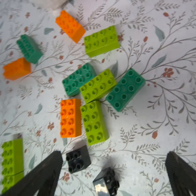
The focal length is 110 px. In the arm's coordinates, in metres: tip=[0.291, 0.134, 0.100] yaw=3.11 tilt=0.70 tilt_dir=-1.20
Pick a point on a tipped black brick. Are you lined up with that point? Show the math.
Tipped black brick: at (107, 179)
Spot straight below the gripper: (131, 138)
Offset right in the image ≈ -0.032 m
Offset up in the image ≈ -0.051 m
Image right, in the arm's axes = (cos(yaw), sin(yaw)) = (cos(3.11), sin(3.11)) = (-1.000, 0.032)
Image up, in the arm's axes = (-sin(yaw), cos(yaw)) = (-0.032, -1.000)
Move = offset right × image right + offset up × image up = -0.032 × (-1.000, 0.032) + (-0.051) × (-0.032, -1.000) = (0.034, 0.050) m
Goal = tip + move = (0.291, 0.134) + (0.034, 0.050) = (0.325, 0.184) m
Length of the move = √(0.034² + 0.050²) = 0.060 m
Lined up (within 0.02 m)? 0.060 ≥ 0.02, so no
